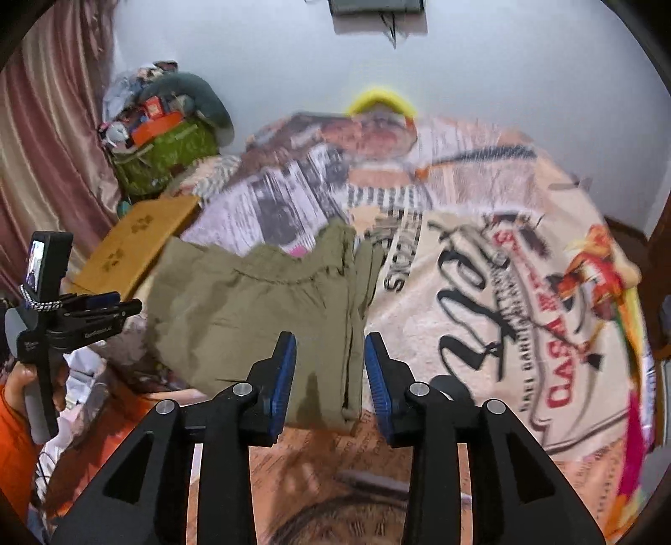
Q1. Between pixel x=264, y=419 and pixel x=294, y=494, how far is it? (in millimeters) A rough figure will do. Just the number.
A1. 143

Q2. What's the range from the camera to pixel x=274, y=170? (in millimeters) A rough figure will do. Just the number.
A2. 466

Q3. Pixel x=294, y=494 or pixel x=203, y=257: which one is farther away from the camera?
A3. pixel x=203, y=257

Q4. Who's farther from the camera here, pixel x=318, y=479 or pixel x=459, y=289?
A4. pixel x=459, y=289

